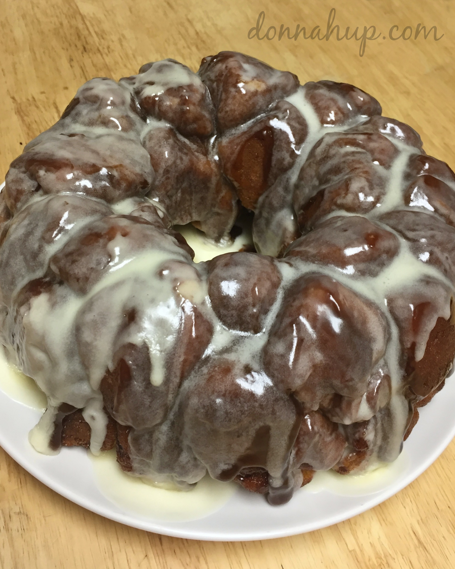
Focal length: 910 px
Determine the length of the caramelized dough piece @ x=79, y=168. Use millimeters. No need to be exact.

80 millimeters

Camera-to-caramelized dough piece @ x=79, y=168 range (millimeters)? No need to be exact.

501 millimeters

